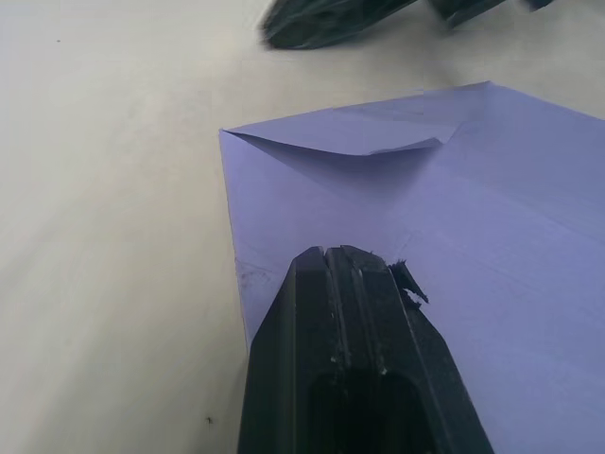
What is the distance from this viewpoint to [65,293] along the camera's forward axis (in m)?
0.091

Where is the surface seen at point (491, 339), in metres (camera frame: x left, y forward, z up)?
(-0.047, 0.093, -0.028)

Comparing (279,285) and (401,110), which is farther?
(401,110)

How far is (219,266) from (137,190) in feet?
0.118

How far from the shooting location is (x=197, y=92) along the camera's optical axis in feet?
0.433

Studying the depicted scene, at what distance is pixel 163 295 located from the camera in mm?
92

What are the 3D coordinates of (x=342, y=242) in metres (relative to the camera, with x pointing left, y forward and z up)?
(-0.011, 0.101, -0.004)

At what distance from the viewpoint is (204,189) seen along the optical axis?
4.27 inches

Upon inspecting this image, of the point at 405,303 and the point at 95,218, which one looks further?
the point at 95,218

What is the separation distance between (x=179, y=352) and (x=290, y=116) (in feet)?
0.267

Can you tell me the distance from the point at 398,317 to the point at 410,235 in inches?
1.89

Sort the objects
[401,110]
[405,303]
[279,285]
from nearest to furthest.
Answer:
1. [405,303]
2. [279,285]
3. [401,110]

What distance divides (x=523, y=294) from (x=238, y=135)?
0.096 metres

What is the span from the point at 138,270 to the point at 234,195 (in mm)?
33

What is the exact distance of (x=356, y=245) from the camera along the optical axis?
0.102 metres

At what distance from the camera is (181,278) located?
9.5 centimetres

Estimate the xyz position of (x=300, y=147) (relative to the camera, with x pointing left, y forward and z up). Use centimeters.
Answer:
(0.1, 11.9, 2.5)

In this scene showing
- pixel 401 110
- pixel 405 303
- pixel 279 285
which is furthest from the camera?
pixel 401 110

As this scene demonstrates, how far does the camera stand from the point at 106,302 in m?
0.091

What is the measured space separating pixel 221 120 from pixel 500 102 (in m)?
0.107

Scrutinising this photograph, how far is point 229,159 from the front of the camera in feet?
0.374

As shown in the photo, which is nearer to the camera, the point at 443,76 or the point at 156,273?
the point at 156,273

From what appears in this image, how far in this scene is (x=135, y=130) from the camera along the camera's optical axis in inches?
4.98
